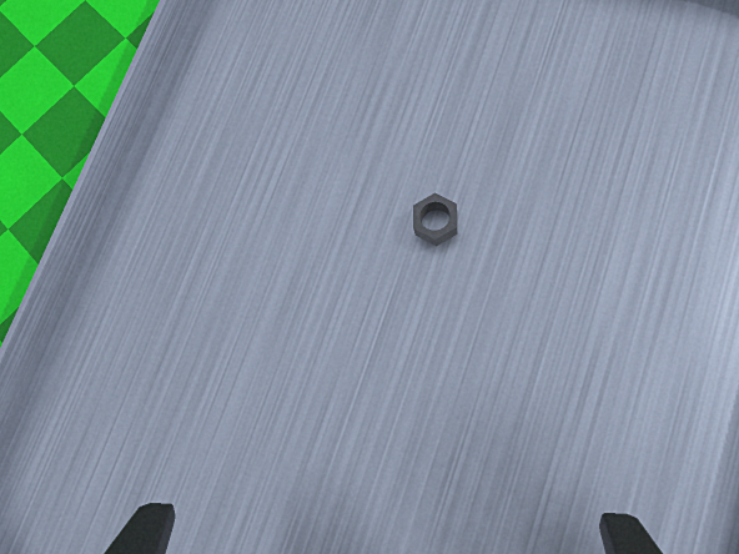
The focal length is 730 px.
the tray seen at (373, 347) z-depth: 9 in
the nut seen at (432, 205) z-depth: 9 in
point (345, 427) z-depth: 8 in
point (626, 50) z-depth: 9 in
point (644, 246) z-depth: 8 in
point (305, 263) z-depth: 9 in
